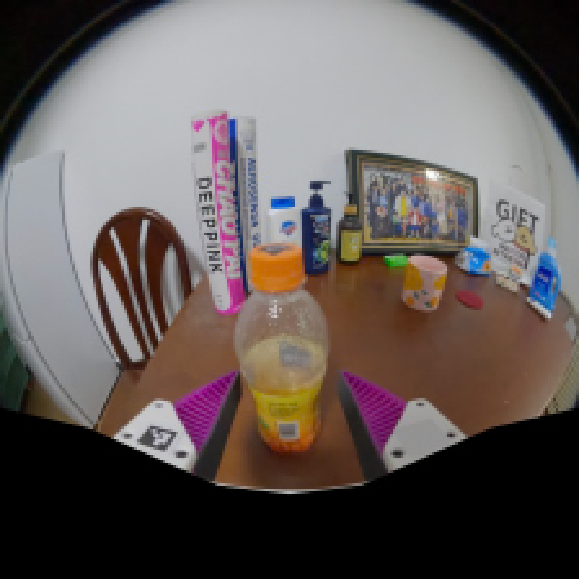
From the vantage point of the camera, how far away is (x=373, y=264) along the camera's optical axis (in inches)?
25.73

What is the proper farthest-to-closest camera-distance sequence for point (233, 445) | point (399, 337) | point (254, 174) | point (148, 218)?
point (148, 218) > point (254, 174) > point (399, 337) > point (233, 445)

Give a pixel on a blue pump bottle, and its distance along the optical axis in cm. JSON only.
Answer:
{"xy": [316, 226], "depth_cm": 53.3}

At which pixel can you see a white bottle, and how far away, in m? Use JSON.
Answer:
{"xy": [285, 223], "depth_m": 0.491}

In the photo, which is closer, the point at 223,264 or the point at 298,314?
the point at 298,314

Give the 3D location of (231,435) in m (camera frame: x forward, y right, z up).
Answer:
(0.218, -0.070, -0.174)

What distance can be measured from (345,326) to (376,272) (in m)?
0.276

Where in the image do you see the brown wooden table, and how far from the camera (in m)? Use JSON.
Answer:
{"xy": [389, 350], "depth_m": 0.338}

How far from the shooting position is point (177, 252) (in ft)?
2.015

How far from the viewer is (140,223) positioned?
1.896 ft

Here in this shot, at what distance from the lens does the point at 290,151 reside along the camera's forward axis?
63.4cm

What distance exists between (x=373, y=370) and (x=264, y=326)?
0.244 meters

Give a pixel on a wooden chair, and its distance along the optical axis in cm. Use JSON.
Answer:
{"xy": [133, 272], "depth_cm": 62.4}

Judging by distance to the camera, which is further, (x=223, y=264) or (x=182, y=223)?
(x=182, y=223)

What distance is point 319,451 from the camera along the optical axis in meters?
0.200

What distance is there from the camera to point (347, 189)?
668 mm

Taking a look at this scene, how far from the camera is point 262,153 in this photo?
0.631m

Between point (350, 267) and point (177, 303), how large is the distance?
683mm

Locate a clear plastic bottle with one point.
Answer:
(283, 381)

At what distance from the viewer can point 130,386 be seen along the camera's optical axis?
1.991 feet

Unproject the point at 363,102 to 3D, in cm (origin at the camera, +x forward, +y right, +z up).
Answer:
(55.3, 25.5, 65.8)

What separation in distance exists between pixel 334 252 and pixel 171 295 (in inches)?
25.77
